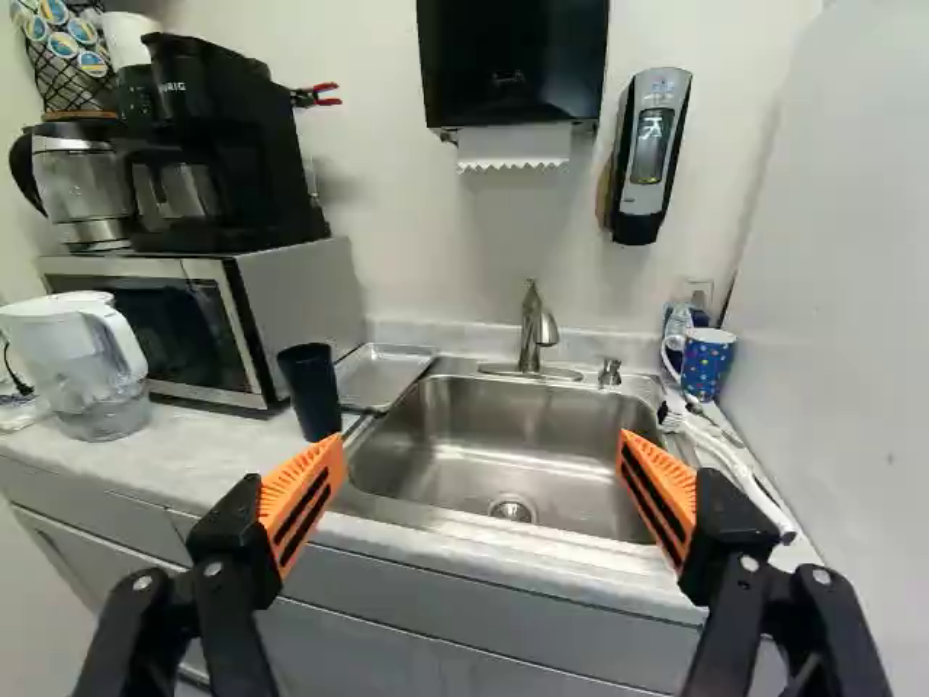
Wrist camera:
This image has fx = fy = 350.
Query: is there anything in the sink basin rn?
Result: No, it's empty
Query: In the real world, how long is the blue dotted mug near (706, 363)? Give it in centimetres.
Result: 15.1 centimetres
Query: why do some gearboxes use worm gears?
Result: They give a large speed reduction in a compact space and often resist being driven backwards.
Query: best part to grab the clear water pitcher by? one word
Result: Handle
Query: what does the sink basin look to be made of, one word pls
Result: Metal
